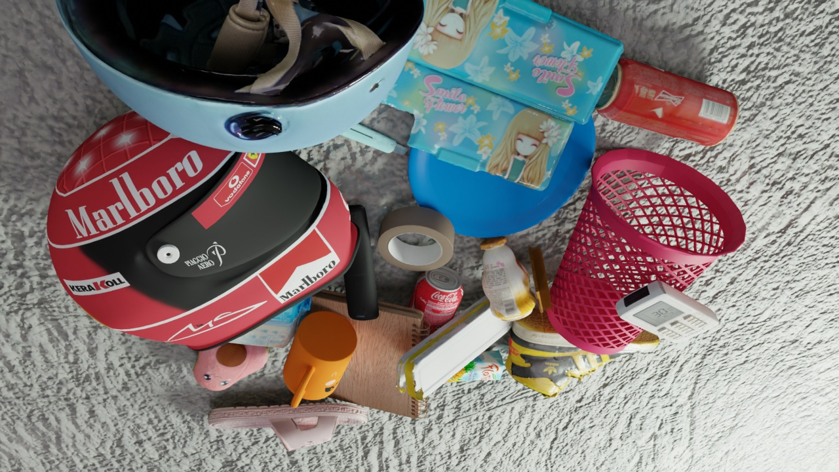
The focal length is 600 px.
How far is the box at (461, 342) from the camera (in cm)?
81.0
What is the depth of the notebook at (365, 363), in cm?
84.5
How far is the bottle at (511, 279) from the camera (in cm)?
79.6
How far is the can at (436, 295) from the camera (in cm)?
82.0
